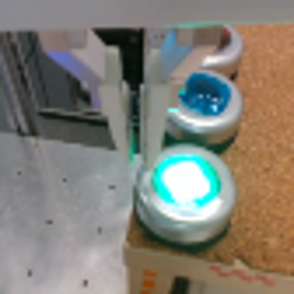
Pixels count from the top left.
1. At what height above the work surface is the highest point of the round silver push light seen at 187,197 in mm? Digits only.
480
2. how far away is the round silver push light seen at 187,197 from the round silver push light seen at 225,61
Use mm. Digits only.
145
